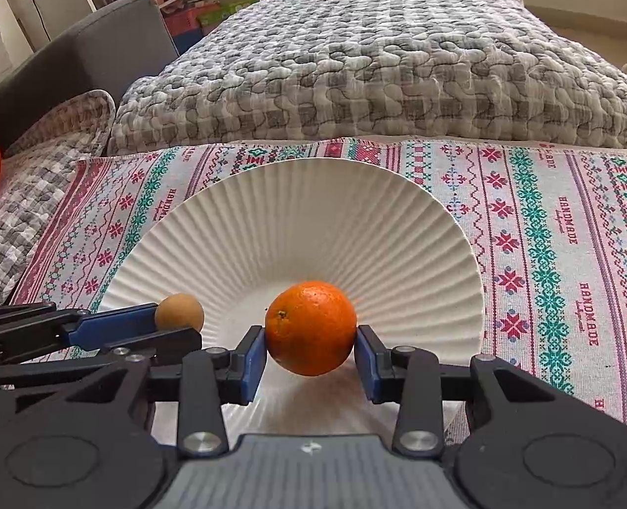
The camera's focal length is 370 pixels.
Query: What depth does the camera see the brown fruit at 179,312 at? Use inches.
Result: About 7.0 in from the camera.
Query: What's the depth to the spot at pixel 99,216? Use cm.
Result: It's about 30.5 cm away.
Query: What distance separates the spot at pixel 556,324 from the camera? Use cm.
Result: Close to 16.3 cm.
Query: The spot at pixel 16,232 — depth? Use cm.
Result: I'd say 32.2 cm.
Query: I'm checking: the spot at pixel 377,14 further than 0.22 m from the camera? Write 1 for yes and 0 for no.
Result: 1
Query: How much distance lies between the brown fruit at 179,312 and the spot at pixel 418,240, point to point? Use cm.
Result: About 12.8 cm, straight-line.
